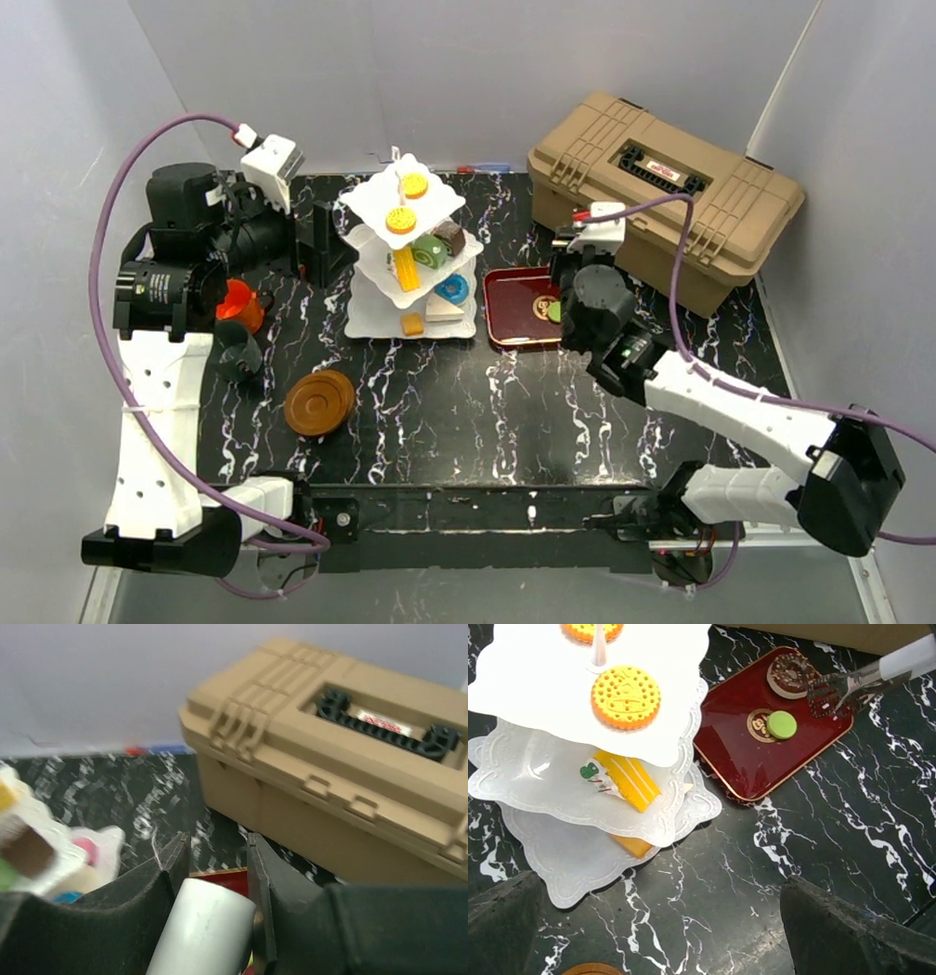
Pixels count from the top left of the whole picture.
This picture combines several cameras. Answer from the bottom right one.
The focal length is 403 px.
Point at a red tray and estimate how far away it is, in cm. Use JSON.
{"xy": [744, 761], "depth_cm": 57.1}
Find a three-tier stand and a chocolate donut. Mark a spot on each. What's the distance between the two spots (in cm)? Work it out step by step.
Three-tier stand: pixel (512, 687), depth ≈ 26.4 cm
Chocolate donut: pixel (788, 673), depth ≈ 59.2 cm
Offset across the image ≈ 31.6 cm
Depth offset = 59.2 - 26.4 = 32.8 cm
Distance = sqrt(offset across the image^2 + depth offset^2) = sqrt(31.6^2 + 32.8^2) = 45.5 cm
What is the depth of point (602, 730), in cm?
27.1
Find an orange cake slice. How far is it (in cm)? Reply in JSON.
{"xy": [628, 780], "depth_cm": 37.5}
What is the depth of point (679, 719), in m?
0.283
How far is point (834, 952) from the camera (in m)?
0.102
